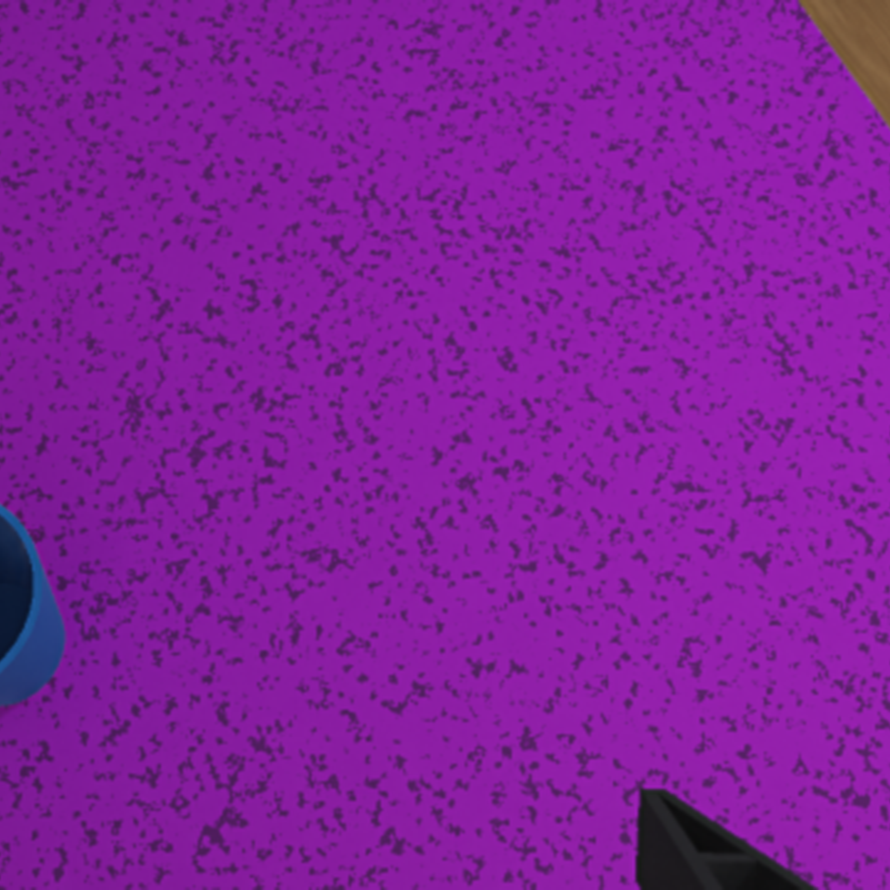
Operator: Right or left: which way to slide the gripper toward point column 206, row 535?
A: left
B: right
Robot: A
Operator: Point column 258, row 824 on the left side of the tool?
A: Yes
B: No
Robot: A
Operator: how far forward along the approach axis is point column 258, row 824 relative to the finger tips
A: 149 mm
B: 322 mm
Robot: B
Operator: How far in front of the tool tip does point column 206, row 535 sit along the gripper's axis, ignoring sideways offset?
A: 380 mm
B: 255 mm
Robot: A
